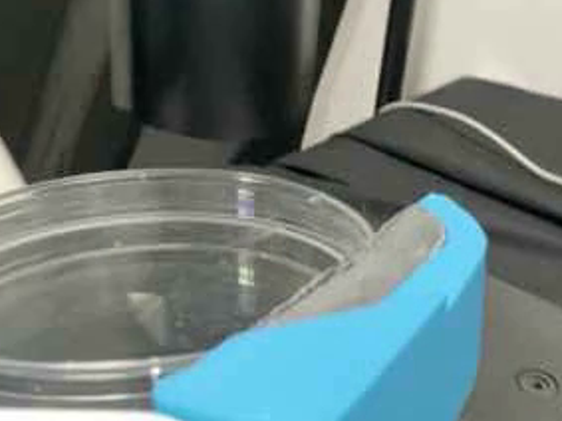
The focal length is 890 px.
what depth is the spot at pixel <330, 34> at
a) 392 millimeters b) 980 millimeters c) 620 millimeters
b)
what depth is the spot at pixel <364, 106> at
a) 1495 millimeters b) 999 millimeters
b)
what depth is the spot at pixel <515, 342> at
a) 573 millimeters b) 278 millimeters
b)
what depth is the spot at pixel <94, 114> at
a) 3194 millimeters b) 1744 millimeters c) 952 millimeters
c)
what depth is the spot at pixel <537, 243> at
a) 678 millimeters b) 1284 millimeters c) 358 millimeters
a)
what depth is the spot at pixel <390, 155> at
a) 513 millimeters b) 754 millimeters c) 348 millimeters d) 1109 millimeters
b)
